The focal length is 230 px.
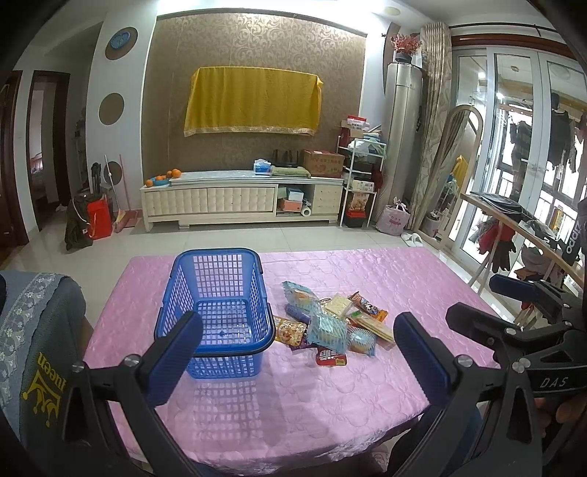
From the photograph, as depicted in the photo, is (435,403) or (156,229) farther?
(156,229)

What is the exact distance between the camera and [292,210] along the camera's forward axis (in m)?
1.914

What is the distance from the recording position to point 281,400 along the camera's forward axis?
31.4cm

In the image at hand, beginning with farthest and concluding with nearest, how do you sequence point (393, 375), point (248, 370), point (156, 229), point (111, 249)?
1. point (156, 229)
2. point (111, 249)
3. point (393, 375)
4. point (248, 370)

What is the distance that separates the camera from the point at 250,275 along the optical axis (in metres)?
0.491

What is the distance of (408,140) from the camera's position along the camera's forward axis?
1.766m

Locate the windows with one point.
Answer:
(528, 154)

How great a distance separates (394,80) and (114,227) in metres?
2.932

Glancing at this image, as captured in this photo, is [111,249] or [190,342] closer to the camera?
[190,342]

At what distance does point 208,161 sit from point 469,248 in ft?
8.413

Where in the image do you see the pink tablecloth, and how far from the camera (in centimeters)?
[330, 404], 31.4 centimeters

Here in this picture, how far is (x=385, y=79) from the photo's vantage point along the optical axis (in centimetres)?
167.7

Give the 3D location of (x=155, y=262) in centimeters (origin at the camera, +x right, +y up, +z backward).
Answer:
(-43.9, -5.0, -59.8)

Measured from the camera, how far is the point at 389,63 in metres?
1.581

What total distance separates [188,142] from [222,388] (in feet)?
6.496

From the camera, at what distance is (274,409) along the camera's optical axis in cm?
29.8

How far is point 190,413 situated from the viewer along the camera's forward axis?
0.853ft

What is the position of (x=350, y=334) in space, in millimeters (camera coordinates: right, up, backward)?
(111, -183, -435)

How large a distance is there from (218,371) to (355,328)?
11.51 inches
